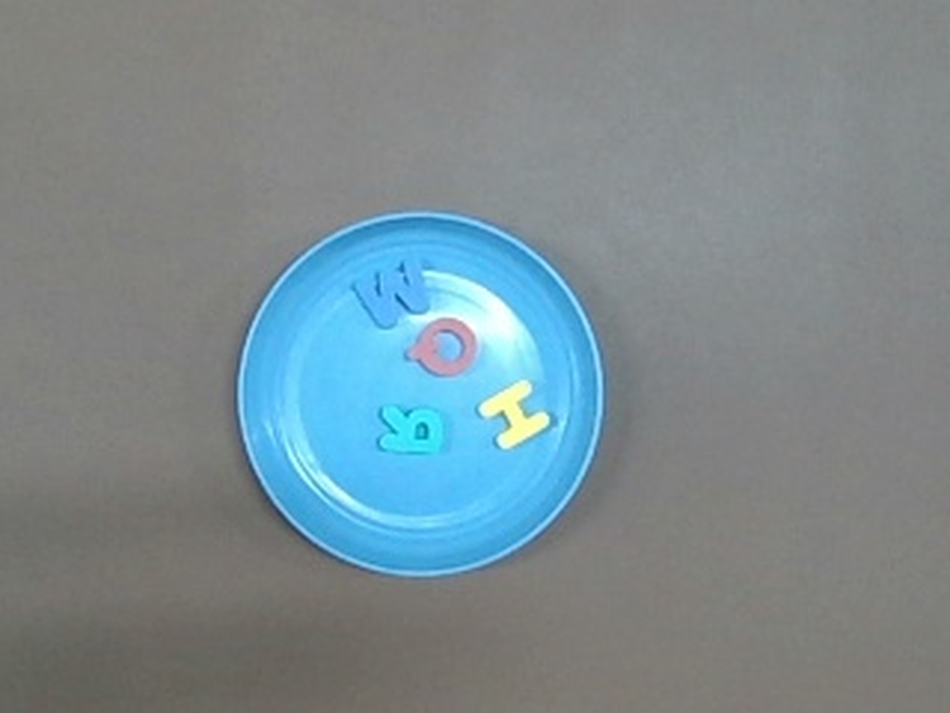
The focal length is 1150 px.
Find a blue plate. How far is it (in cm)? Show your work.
Position in the image: (310, 473)
Opposite edges: (239, 375), (605, 415)
Size in the image = sqrt((605 - 239)^2 + (415 - 375)^2) = 368 px
Real size ≈ 20.0 cm
Depth = focal length * real size / size in the image = 1150 * 20.0 / 368 = 62.5 cm
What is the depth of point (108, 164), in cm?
63.6
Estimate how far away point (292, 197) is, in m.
0.638
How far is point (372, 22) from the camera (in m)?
0.631
